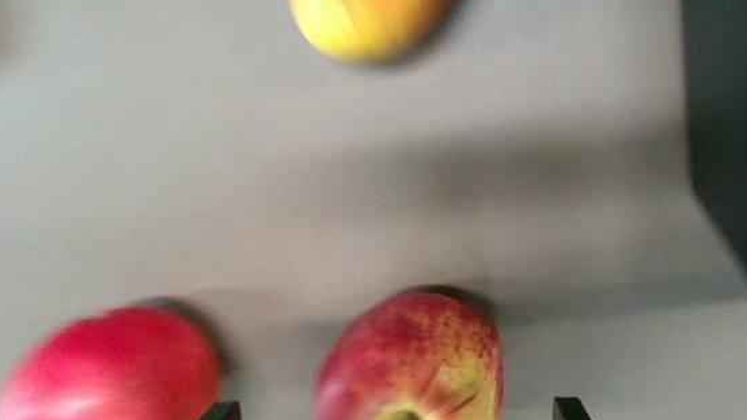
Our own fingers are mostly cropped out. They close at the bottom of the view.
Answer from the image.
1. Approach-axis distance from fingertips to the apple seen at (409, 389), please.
0.012 m.
